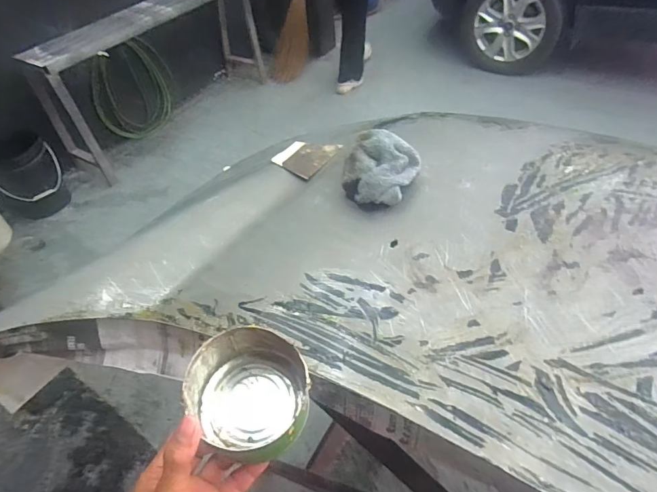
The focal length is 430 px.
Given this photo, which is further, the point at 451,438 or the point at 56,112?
the point at 56,112

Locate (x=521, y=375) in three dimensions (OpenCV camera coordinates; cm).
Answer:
(22.5, 15.1, 50.5)

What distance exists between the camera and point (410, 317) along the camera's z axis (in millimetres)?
575

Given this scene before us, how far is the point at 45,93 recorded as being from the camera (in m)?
2.168

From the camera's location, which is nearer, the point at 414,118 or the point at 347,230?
the point at 347,230

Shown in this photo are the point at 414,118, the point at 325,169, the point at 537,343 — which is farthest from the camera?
the point at 414,118

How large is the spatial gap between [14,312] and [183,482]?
488 millimetres

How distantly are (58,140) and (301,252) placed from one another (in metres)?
2.198

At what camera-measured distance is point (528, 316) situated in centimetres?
55.4

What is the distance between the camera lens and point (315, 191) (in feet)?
2.600

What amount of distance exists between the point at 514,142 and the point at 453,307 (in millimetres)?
417

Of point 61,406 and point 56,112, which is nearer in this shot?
point 61,406

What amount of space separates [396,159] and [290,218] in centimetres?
20.6

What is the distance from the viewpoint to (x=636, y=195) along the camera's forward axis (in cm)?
68.4

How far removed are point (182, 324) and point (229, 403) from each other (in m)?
0.252

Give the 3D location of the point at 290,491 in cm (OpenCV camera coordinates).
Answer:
(-11.4, 74.7, 131.8)

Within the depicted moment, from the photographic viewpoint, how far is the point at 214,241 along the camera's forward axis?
726 millimetres

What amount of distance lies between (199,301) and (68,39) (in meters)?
2.121

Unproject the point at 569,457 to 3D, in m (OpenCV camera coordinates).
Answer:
(0.247, 0.217, 0.445)

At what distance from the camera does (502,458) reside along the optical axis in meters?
0.452

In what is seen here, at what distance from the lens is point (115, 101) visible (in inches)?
101.18

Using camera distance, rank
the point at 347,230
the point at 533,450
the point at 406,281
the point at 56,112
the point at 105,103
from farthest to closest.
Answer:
the point at 105,103
the point at 56,112
the point at 347,230
the point at 406,281
the point at 533,450

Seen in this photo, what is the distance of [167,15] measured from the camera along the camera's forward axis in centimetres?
244.5
